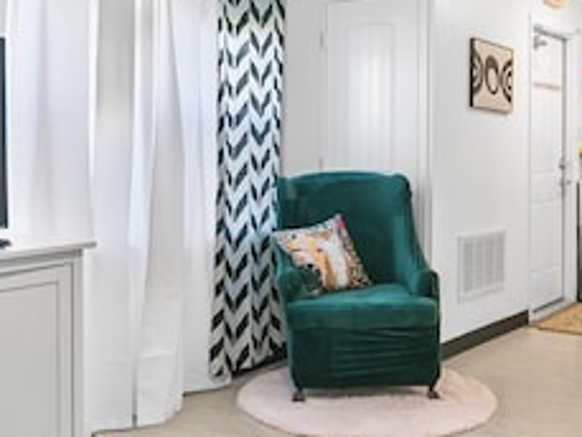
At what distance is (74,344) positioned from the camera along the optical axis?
107 inches

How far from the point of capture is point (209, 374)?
161 inches

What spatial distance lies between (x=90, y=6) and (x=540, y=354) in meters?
3.18

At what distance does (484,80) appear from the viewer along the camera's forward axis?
16.1 feet

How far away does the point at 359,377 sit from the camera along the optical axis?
381cm

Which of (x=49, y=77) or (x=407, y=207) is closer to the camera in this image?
(x=49, y=77)

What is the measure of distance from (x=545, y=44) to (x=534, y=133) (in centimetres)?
70

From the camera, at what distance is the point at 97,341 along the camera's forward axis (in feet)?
11.4

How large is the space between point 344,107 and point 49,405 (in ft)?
8.73

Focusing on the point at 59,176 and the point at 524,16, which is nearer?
the point at 59,176

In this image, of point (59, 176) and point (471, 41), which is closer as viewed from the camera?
point (59, 176)

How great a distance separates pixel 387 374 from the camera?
383 centimetres

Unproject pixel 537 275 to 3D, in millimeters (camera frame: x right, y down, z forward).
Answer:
(1694, 381, 5848)

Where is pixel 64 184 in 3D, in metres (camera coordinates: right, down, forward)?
(-0.90, -0.14, 3.23)

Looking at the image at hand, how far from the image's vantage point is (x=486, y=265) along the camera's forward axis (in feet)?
16.7

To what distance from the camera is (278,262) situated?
13.0 feet

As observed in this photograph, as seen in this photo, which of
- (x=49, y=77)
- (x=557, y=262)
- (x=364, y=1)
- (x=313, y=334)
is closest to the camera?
(x=49, y=77)

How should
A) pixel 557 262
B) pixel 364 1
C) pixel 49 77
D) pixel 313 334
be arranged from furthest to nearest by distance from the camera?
pixel 557 262 → pixel 364 1 → pixel 313 334 → pixel 49 77

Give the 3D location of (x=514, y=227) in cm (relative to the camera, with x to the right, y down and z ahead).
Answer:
(143, 4, 542)

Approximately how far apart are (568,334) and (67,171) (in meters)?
3.52

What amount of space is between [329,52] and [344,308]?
1.71 metres

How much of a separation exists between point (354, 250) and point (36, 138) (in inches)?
70.6
